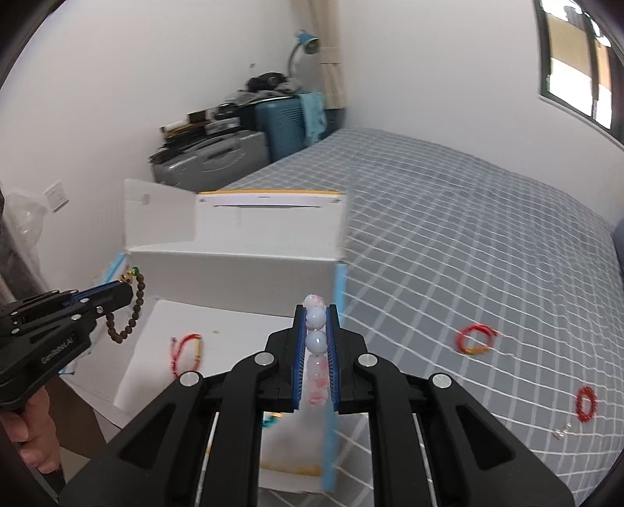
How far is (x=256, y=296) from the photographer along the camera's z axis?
323 mm

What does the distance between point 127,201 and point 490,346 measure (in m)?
0.63

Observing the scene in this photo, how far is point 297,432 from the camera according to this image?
8.80 inches

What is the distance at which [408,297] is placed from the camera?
1.244 feet

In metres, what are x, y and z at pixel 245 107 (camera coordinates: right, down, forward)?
(-0.312, -0.626, 0.858)

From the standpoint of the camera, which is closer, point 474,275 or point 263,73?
point 474,275

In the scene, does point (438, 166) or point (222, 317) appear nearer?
point (222, 317)

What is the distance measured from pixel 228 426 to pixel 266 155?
101.8cm

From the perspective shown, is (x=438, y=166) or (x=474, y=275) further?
(x=438, y=166)

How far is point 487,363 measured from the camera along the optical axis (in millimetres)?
264

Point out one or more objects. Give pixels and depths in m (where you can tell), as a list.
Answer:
- red bead ring (586, 403)
- red cord bracelet (187, 347)
- checked bedspread (468, 234): 0.527 m

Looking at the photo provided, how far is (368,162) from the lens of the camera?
883 mm

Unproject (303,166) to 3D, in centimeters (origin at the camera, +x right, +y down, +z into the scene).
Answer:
(-5.6, -33.1, 86.5)

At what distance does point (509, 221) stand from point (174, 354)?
891mm

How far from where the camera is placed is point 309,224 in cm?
49.4

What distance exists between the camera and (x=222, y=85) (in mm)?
834

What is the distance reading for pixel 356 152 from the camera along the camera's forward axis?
0.95 meters

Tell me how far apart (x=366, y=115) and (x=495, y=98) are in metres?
0.68
